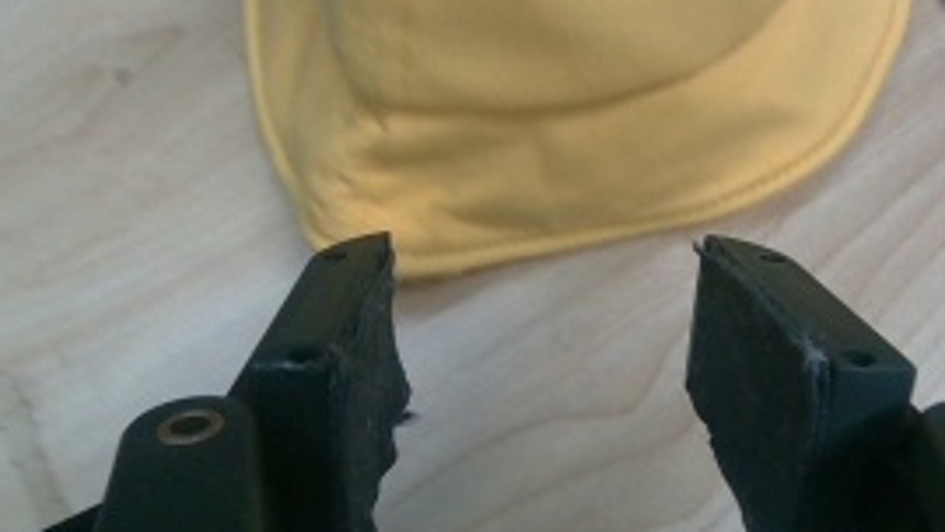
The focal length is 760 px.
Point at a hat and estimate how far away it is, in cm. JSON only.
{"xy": [575, 36], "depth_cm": 13.9}
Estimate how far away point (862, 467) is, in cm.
7.6
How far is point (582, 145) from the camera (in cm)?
16.2
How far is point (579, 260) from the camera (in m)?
0.185
